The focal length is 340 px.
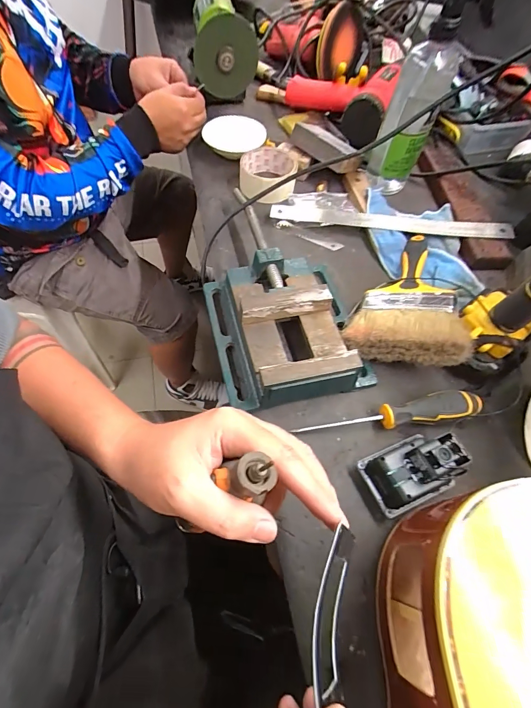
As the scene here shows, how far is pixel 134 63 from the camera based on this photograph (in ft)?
2.099

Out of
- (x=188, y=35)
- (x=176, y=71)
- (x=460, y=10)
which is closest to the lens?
(x=460, y=10)

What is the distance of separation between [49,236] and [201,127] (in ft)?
1.182

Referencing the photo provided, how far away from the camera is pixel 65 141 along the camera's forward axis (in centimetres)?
61.5

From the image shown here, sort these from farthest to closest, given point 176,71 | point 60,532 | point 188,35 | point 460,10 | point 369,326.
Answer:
point 188,35 > point 176,71 > point 460,10 > point 369,326 > point 60,532

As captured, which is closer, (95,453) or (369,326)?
(95,453)

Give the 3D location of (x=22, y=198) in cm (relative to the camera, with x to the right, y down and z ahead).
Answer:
(-36.7, -23.1, 50.0)

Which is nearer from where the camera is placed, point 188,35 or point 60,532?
point 60,532

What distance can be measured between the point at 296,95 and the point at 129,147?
1.086 ft

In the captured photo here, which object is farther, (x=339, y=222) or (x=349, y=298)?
(x=339, y=222)

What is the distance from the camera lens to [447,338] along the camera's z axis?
349mm

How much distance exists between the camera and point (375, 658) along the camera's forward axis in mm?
260

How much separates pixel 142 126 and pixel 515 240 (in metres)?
0.607

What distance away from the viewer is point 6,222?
1.668 ft

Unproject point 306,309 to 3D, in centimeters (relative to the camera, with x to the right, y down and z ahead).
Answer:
(4.3, -4.8, 39.1)

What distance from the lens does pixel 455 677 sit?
175mm

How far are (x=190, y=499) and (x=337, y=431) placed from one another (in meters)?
0.197

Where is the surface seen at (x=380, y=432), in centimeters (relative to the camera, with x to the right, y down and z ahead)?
(11.7, 8.4, 36.1)

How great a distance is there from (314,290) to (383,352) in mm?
100

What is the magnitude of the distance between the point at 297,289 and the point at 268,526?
0.843ft

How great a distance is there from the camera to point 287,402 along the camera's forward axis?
14.38 inches

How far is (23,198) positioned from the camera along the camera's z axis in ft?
1.641

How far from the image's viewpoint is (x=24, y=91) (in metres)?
0.525
